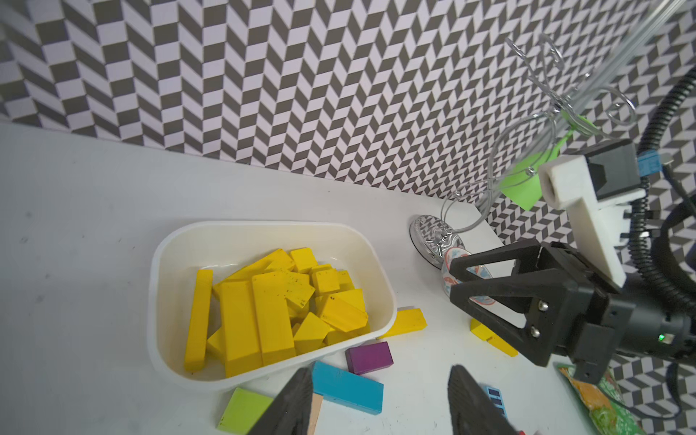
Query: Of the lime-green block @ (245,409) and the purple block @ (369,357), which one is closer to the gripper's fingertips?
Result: The lime-green block.
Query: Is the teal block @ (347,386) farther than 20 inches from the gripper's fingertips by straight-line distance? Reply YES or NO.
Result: NO.
